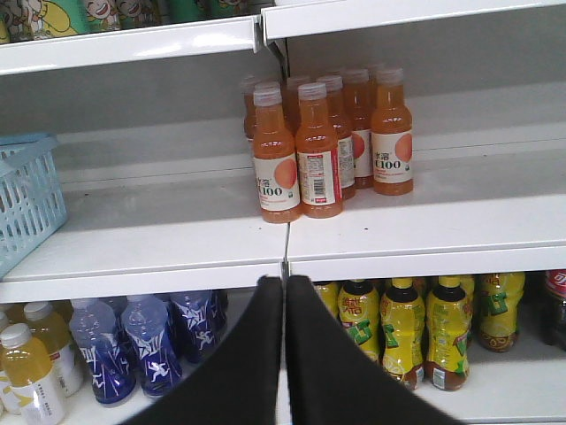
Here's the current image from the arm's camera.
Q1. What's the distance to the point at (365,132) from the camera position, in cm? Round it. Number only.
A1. 72

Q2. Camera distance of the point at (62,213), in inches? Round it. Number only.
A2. 30

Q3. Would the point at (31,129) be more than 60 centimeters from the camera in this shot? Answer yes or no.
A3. yes

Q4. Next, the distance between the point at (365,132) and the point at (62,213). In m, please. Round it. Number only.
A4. 0.53

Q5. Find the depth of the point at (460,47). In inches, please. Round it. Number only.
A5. 31

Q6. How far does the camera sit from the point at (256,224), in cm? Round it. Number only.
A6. 68

